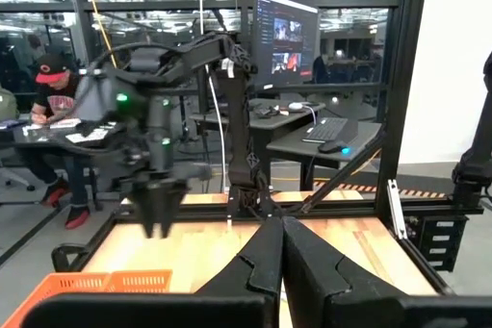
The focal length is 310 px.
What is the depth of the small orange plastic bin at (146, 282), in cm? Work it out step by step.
Physical size ≈ 11.5 cm
Edge pixels: (107, 281), (169, 281)
Size in pixels = 169 - 107 = 62 px
Distance from the camera = focal length * physical size / size in pixels = 310 * 11.5 / 62 = 57.5 cm
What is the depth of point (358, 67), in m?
3.42
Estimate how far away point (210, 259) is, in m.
0.69
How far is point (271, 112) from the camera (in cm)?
137.5
